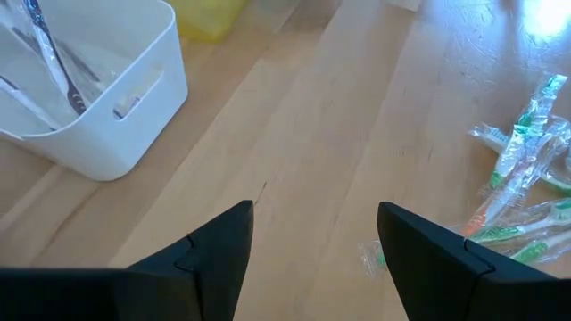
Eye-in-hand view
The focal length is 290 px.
Operator: For this image, determine the depth of point (14,111). Measure in inches.
Robot: approx. 8.7 in
Operator: I'd like the distance from the camera to point (125,181). Measure in inches.
Robot: approx. 9.4 in
Operator: Report the depth value at point (111,238). Measure in inches.
Robot: approx. 8.6 in
Operator: What's the spatial distance between point (48,209) and point (170,18)? Measure in inches.
Robot: approx. 7.0 in
